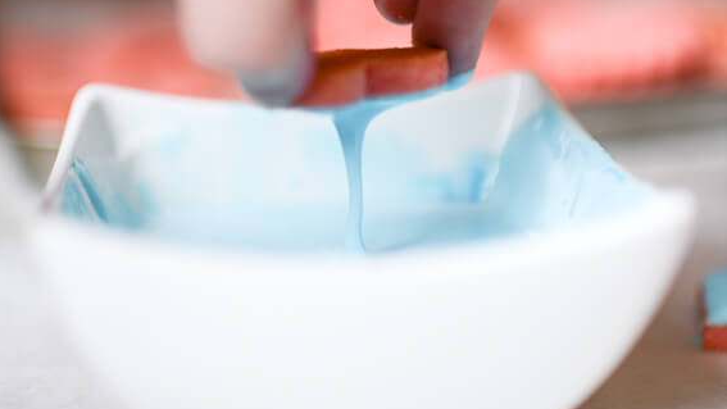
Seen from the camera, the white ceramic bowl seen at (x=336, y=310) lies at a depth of 0.249 m.
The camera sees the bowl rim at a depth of 0.249 m.
